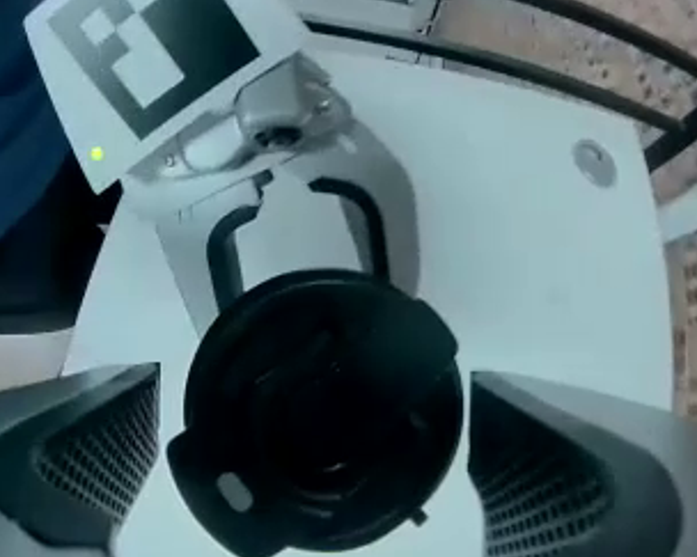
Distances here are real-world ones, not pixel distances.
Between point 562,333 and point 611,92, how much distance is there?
0.643 m

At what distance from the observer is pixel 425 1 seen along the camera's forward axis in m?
2.262

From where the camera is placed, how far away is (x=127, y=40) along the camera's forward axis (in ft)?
0.260

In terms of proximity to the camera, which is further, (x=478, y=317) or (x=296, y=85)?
(x=478, y=317)

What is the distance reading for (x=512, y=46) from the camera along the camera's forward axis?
1.547 metres

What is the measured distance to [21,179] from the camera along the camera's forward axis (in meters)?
0.211

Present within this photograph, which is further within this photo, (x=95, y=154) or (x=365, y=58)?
(x=365, y=58)

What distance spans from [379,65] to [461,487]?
1.419 feet

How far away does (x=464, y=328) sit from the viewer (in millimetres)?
301

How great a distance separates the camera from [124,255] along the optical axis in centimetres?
28.5

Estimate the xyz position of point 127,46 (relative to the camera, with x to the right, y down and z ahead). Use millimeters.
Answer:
(-71, -71, 80)

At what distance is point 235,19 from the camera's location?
86mm

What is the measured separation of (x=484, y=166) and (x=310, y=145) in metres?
0.258

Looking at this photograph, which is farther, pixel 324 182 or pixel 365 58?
pixel 365 58

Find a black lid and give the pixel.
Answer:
[324,409]

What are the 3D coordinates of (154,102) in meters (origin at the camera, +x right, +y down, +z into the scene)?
(-0.064, -0.056, 0.093)

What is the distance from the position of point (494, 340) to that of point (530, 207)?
13.9 cm

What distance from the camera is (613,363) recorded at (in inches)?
11.84
